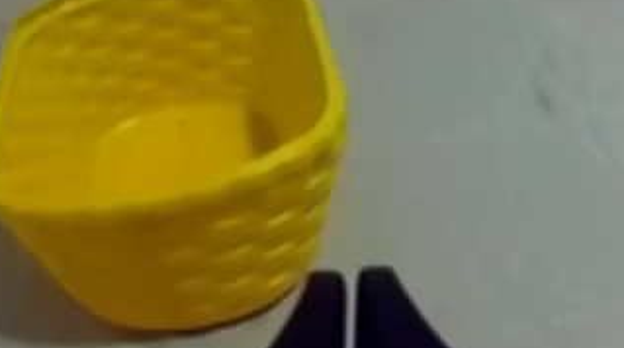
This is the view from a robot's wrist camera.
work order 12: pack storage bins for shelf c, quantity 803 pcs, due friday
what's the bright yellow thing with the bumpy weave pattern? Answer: a basket
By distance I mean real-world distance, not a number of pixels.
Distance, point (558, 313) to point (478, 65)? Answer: 24.7 centimeters
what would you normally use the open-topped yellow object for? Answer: holding or storing small items
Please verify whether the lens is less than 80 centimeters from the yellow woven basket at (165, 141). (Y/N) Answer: Y
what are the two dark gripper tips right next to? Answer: the yellow basket
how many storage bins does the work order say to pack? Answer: 803 pcs
